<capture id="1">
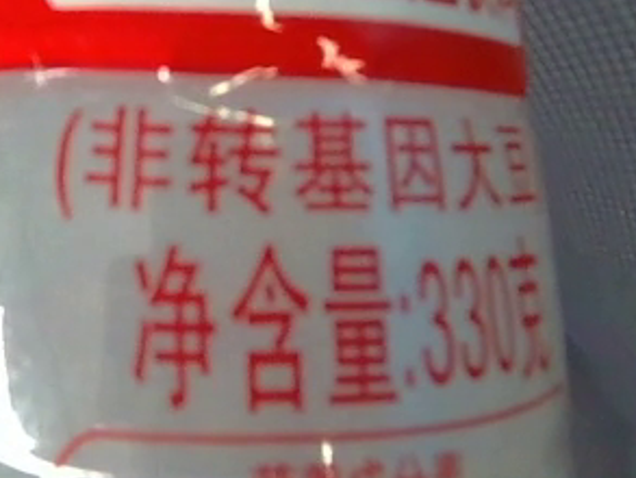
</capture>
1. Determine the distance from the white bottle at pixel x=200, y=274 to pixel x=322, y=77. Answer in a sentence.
It comes to 1.6 centimetres.
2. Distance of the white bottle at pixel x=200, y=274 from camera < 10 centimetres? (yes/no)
yes
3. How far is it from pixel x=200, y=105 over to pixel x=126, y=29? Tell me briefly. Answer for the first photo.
Best guess: 0.7 centimetres.
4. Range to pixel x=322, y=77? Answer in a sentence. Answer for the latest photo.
The camera is 5.9 centimetres from pixel x=322, y=77.
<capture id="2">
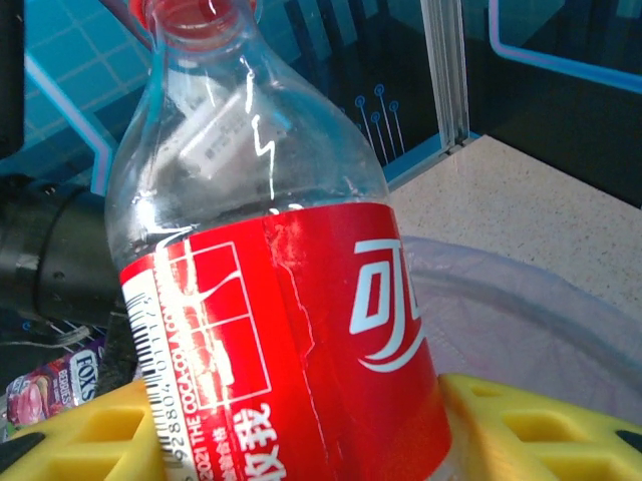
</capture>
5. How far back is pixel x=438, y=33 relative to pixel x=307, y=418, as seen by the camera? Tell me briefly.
By about 52.4 centimetres.
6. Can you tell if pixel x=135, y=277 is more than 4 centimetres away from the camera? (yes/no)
yes
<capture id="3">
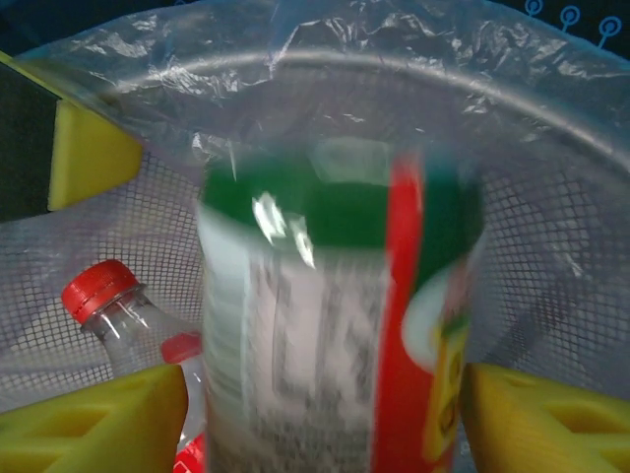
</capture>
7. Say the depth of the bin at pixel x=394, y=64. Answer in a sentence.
That's 10.5 centimetres.
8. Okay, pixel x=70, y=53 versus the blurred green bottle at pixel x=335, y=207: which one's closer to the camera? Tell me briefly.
The blurred green bottle at pixel x=335, y=207, it seems.
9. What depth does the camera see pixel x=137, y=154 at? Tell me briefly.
Close to 14.4 centimetres.
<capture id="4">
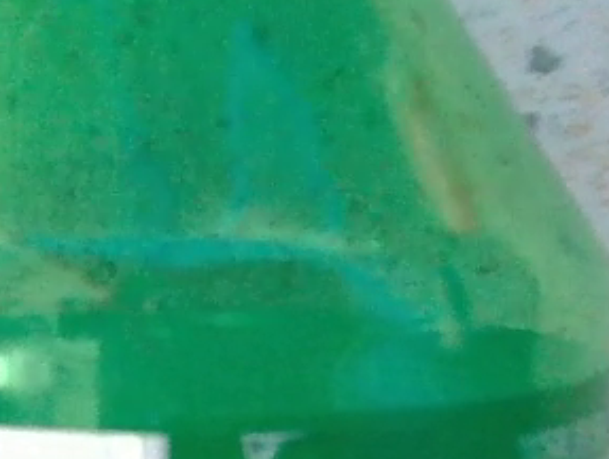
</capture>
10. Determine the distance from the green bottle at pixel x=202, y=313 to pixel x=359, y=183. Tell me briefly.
approx 1.4 centimetres
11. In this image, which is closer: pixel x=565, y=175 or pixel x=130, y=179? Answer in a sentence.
Pretty sure it's pixel x=130, y=179.
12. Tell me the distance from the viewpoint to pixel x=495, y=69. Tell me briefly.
Maybe 12.2 centimetres.
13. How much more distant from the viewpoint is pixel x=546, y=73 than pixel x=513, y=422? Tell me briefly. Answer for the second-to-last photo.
2.0 centimetres farther.
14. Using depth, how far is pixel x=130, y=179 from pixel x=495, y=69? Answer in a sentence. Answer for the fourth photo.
It's about 8.2 centimetres.
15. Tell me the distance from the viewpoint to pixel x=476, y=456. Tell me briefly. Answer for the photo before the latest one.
Approximately 8.5 centimetres.
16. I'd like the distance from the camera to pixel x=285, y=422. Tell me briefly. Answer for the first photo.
About 5.5 centimetres from the camera.
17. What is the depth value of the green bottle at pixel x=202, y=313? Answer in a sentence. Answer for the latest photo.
Its depth is about 4.6 centimetres.
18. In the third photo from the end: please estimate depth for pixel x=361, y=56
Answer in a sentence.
It's roughly 56.7 centimetres from the lens.
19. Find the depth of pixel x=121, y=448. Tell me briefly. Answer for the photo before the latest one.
Somewhere near 6.4 centimetres.
